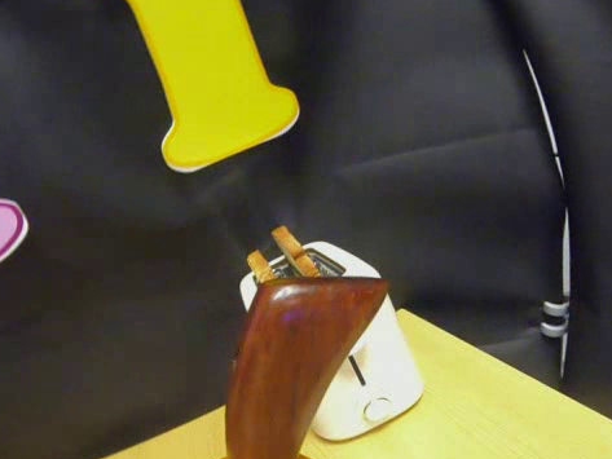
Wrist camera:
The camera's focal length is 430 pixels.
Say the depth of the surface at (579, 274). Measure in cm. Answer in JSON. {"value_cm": 49.8}
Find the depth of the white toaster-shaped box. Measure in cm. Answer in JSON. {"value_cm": 32.4}
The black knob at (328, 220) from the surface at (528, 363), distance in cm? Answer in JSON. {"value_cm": null}
